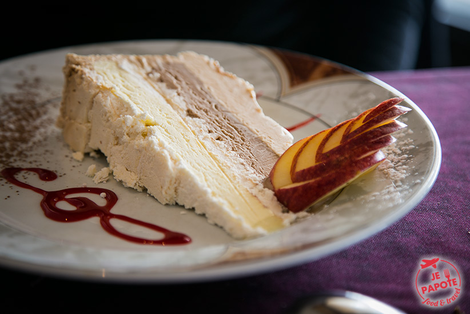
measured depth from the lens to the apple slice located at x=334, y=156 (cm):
23.2
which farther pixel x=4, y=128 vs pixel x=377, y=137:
pixel x=4, y=128
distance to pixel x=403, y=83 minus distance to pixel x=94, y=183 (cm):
10.8
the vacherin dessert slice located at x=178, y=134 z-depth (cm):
26.5
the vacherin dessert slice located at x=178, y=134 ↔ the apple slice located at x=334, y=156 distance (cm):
7.4
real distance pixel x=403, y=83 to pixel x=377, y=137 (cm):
15.1
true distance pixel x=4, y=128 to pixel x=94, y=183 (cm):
7.2
